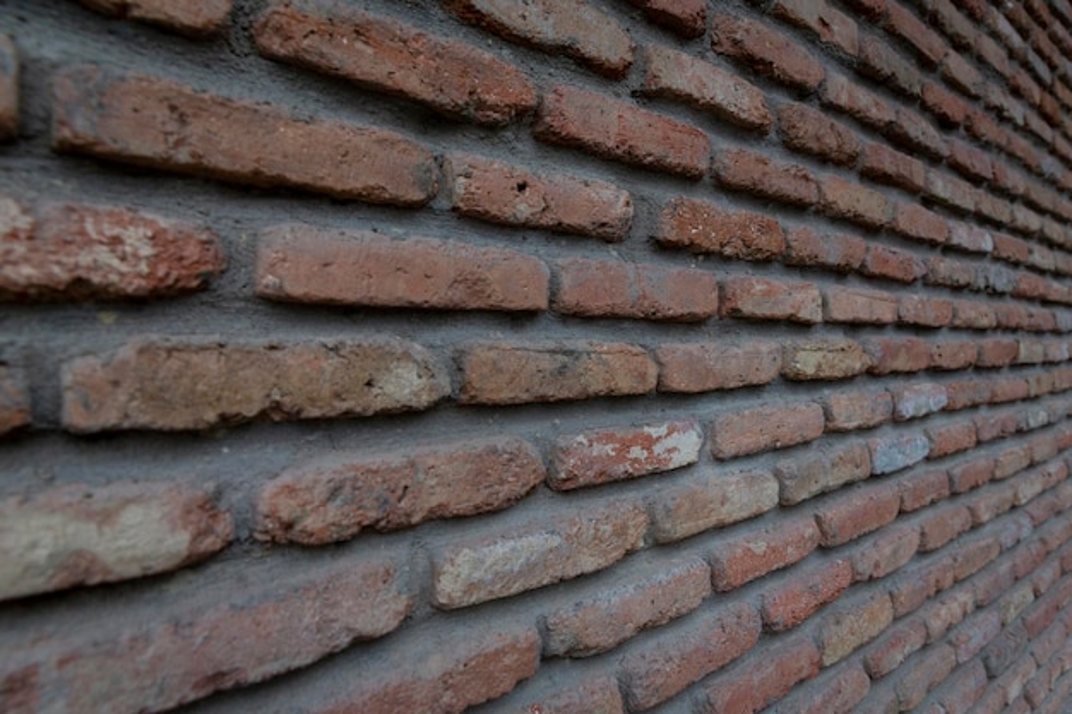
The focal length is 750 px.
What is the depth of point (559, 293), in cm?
44.5
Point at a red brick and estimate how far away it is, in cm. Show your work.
Position in the image: (232, 139)
Edge pixels: (53, 105), (434, 180)
Apparent span = √((434 − 53)² + (180 − 105)²) = 388 px
Actual span ≈ 17.0 cm
Depth = focal length × actual span / apparent span = 750 × 17.0 / 388 = 32.9 cm
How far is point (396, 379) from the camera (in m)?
0.377
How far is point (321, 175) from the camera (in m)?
0.354
